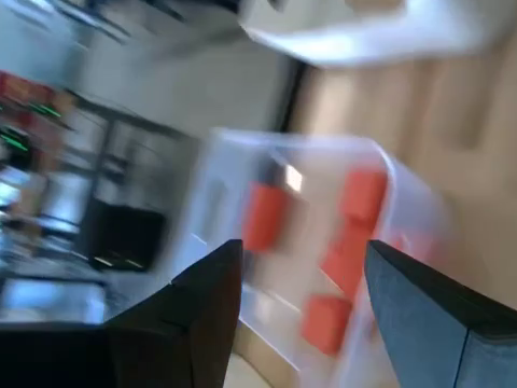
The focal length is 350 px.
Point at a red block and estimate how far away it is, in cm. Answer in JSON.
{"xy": [330, 308], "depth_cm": 22.7}
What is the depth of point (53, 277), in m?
3.239
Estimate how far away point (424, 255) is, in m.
0.188
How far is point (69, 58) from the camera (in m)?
3.580
